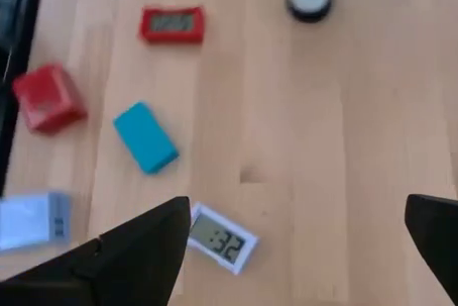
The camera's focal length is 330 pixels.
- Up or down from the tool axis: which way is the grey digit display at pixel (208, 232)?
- down
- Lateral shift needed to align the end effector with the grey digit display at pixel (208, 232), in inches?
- left 2.5in
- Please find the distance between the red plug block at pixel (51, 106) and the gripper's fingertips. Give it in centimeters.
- approx. 29.6cm
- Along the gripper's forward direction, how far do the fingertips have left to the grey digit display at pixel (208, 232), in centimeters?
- approx. 14.3cm
